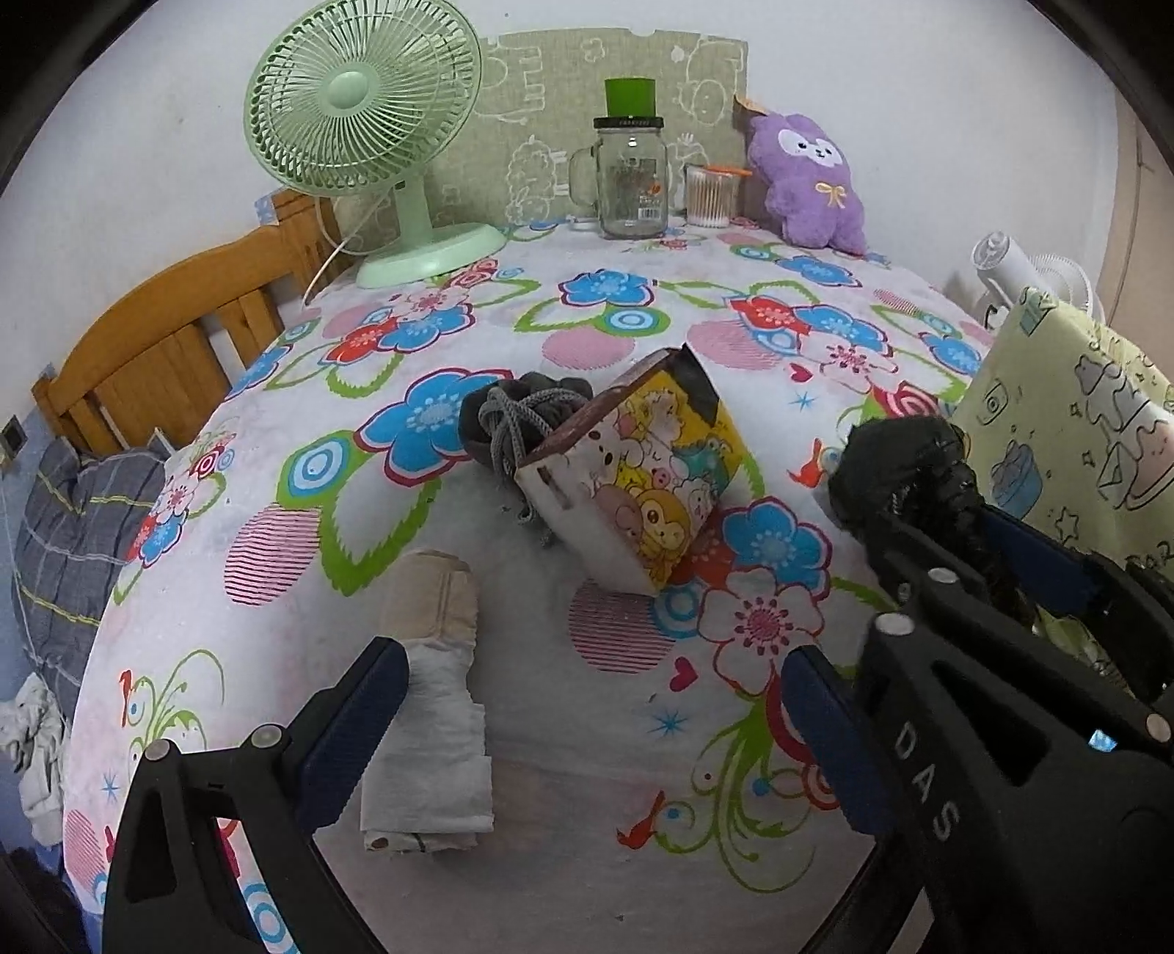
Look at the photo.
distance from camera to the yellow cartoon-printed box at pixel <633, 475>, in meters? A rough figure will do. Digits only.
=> 0.13
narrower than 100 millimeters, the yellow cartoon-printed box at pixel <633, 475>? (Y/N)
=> Y.
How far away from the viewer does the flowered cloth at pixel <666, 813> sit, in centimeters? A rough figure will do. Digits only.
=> 10
